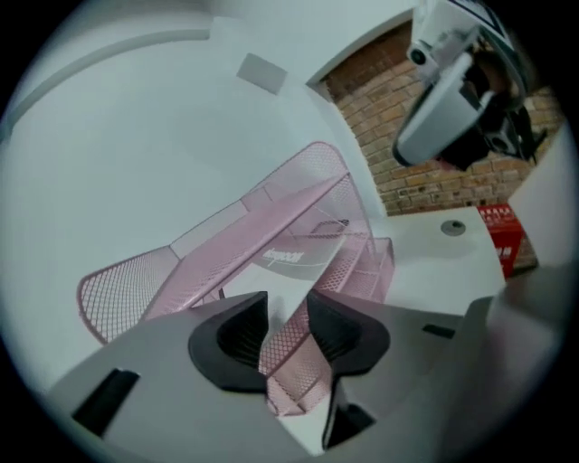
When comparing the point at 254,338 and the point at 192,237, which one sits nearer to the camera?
the point at 254,338

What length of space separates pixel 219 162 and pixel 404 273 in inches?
22.20

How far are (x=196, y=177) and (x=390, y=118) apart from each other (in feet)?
2.713

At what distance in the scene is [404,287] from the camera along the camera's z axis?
0.641ft

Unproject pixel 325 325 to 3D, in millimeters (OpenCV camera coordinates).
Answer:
(23, 58, 71)

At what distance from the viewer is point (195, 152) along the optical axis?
1.100ft

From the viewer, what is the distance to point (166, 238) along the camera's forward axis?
0.931 feet

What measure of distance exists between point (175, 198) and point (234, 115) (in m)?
0.383

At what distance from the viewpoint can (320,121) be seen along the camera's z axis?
0.502m

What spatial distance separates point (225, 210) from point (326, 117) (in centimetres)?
58.5

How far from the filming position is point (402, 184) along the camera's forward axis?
0.575 meters

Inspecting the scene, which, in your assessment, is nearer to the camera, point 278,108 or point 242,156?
point 242,156

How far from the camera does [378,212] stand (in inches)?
27.63

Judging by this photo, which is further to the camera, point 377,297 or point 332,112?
point 332,112

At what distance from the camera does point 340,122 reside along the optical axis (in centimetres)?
56.6

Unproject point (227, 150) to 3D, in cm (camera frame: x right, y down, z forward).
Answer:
(-20.1, -26.2, 39.5)

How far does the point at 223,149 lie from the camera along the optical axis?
388 millimetres
